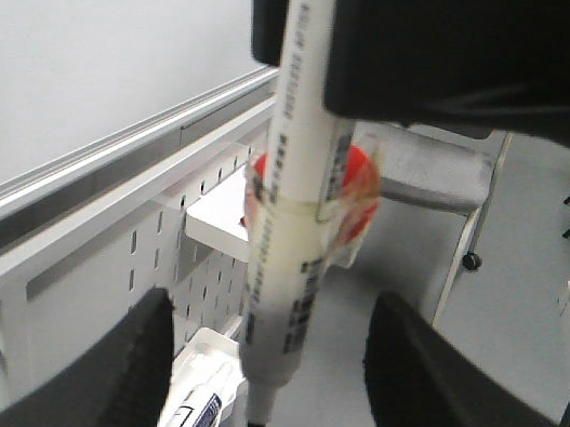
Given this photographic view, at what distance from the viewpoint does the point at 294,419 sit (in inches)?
49.08

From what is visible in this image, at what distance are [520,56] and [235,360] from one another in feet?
2.123

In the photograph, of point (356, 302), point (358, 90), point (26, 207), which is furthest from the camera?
point (356, 302)

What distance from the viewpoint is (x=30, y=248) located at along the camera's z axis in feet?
1.125

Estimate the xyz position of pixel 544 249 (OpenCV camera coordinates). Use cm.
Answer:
(100.7, 13.5, 212.5)

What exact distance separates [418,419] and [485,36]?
63 mm

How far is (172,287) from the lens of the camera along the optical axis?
1.935ft

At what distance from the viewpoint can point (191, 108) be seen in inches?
18.89

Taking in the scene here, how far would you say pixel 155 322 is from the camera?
0.097m

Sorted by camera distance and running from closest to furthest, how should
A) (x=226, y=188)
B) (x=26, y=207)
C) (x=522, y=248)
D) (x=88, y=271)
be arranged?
(x=26, y=207) < (x=88, y=271) < (x=226, y=188) < (x=522, y=248)

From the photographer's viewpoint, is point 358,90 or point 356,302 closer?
point 358,90

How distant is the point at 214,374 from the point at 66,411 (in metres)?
0.620

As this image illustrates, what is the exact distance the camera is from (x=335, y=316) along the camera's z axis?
61.79 inches

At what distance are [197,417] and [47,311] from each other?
259 mm

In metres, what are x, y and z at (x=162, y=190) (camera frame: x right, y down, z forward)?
(-0.110, -0.020, 0.476)

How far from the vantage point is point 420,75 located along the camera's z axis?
8.5 centimetres

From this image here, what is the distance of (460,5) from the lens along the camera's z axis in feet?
0.264

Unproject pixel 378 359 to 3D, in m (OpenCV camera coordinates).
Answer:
(0.019, 0.029, 0.110)

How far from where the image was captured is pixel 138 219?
0.469 metres

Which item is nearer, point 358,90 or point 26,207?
point 358,90

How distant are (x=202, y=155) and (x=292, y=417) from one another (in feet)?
2.921

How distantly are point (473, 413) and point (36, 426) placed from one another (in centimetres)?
5.6
